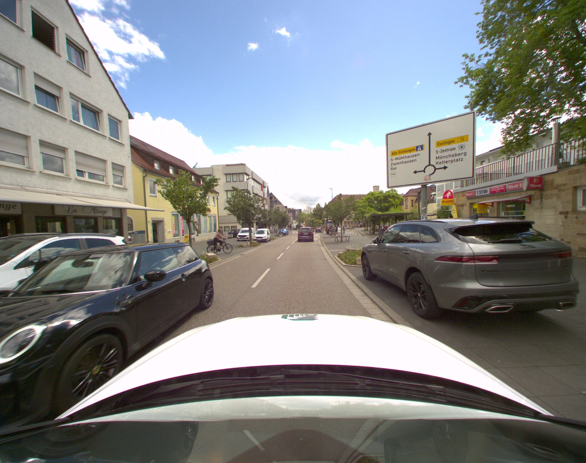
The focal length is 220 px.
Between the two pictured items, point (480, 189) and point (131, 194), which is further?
point (131, 194)

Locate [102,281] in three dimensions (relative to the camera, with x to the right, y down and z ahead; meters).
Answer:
(-2.41, 0.62, 2.84)

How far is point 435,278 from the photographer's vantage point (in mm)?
3280

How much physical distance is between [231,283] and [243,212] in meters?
15.1

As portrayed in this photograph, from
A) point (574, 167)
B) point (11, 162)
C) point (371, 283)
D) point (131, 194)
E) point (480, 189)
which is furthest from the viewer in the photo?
point (131, 194)

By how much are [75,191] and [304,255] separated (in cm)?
1170

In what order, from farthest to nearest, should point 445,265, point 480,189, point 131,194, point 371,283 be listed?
1. point 131,194
2. point 480,189
3. point 371,283
4. point 445,265

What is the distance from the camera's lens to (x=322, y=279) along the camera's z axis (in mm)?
6858

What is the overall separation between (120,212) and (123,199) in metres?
0.97

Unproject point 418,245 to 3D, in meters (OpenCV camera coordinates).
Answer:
(2.18, 0.24, 3.78)

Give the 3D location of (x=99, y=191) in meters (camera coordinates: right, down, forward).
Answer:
(-10.15, -2.09, 11.81)

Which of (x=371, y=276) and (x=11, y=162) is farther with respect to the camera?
(x=11, y=162)

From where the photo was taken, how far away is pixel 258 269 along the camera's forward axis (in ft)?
29.0

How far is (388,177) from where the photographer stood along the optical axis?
8193mm

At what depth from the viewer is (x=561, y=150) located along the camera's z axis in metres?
8.65

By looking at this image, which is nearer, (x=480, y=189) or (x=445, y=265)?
(x=445, y=265)

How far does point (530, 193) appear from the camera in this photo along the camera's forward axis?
9.28 metres

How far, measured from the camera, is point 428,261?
3.40m

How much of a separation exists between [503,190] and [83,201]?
1930 centimetres

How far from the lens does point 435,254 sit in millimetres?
3343

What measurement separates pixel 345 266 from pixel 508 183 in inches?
352

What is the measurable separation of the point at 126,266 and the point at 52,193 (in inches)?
365

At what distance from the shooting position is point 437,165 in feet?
23.4
